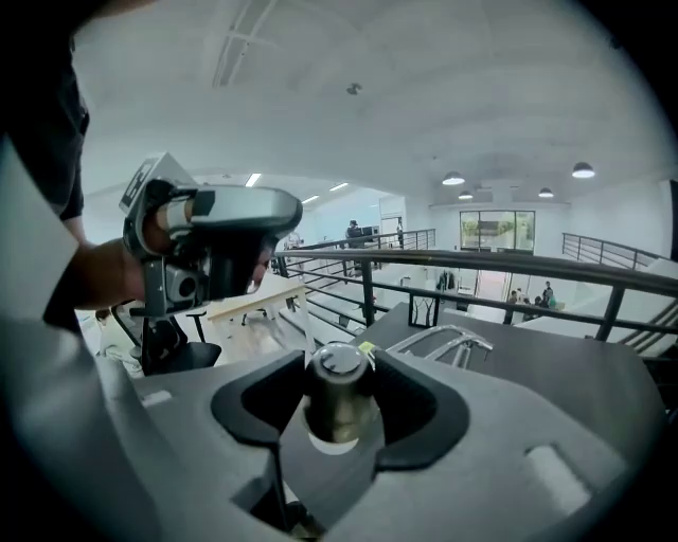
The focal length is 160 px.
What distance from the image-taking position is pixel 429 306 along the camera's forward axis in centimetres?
52.7

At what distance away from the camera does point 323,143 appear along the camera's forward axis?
7.061ft

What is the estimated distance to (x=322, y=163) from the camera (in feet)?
7.422

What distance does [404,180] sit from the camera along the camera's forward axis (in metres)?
3.858

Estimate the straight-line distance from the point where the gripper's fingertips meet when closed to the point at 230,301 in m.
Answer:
1.294

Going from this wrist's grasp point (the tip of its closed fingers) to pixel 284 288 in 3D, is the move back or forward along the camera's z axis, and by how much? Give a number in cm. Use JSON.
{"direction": "forward", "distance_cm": 117.6}

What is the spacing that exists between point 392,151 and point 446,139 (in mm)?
1379

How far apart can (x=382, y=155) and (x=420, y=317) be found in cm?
382.4

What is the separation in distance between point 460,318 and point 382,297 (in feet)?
10.435

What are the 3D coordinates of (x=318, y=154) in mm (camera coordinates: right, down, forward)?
(-357, -1840, 2163)

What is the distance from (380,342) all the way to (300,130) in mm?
2763

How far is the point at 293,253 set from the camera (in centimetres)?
173.4

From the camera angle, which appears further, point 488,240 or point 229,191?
point 488,240

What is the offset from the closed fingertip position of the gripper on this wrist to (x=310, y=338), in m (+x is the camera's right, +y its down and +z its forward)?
(-0.286, 0.600, 1.361)

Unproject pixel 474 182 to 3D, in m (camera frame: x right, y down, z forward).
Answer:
(4.628, -3.089, 4.173)

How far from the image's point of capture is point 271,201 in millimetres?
98

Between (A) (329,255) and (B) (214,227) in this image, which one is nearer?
(B) (214,227)

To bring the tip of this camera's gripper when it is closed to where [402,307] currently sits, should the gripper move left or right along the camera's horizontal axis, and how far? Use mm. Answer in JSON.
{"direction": "right", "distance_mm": 304}

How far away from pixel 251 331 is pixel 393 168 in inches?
176.31

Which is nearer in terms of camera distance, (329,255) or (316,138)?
(329,255)

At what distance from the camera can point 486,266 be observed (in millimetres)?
537

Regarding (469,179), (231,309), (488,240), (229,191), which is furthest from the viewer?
(488,240)

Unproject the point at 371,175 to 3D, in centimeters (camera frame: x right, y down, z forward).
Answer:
(63.4, -202.0, 303.1)

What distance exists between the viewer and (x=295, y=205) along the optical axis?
10.5 cm

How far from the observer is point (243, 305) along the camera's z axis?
98.6 cm

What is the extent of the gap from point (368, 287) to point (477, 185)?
622.0 cm

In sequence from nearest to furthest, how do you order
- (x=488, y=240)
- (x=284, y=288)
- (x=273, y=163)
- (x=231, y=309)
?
(x=231, y=309)
(x=284, y=288)
(x=273, y=163)
(x=488, y=240)
